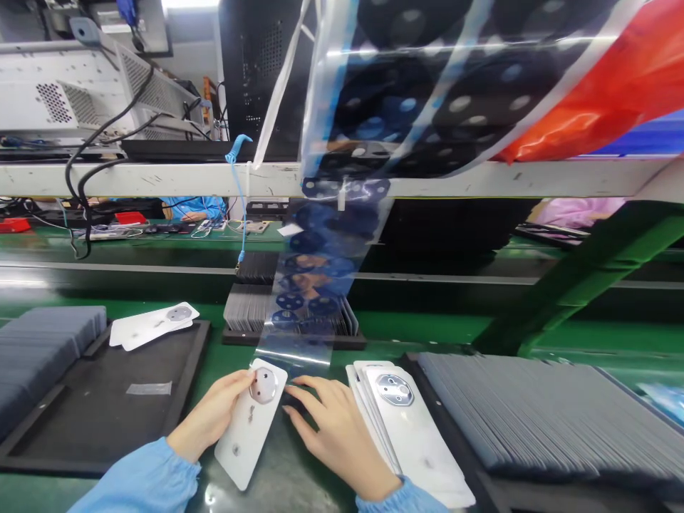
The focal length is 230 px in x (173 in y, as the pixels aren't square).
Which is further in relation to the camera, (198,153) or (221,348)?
(221,348)

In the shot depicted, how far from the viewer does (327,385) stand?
31.8 centimetres

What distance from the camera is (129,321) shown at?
385mm

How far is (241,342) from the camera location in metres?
0.450

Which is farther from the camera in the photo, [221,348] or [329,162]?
[221,348]

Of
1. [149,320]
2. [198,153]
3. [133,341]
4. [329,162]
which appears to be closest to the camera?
[329,162]

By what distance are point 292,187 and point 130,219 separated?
49.22 inches

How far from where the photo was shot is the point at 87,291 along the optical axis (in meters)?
1.019

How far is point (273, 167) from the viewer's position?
271 millimetres

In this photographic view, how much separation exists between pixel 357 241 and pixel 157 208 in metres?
1.918

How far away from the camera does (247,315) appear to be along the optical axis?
44.8cm

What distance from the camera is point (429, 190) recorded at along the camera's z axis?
0.347m

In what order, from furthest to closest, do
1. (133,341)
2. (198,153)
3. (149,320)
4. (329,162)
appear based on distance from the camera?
1. (149,320)
2. (133,341)
3. (198,153)
4. (329,162)

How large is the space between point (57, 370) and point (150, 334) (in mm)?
163

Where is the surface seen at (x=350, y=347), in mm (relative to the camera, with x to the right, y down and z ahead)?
(14, 254, 518)

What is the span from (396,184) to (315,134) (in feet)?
0.596

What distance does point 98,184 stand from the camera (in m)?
0.215

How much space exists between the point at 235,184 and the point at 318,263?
7.69 inches

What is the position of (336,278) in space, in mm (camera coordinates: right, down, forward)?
(-11, 48, 396)

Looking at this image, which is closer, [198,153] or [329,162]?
[329,162]

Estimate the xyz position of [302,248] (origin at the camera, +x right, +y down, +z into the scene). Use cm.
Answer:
(-5.6, -1.5, 33.9)

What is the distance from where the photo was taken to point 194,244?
38.75 inches

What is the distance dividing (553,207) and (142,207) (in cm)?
273.7
